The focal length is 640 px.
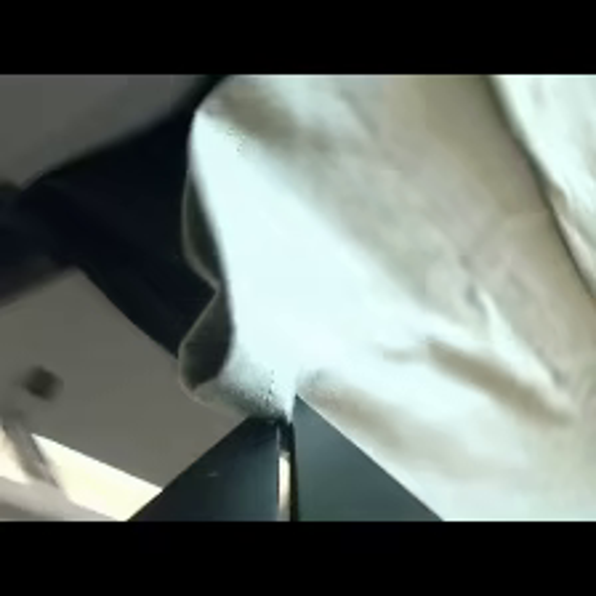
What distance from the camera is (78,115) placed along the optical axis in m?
0.19

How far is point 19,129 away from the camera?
18.3 cm

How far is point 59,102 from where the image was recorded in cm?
18.5

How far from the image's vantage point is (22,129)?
18.3 cm
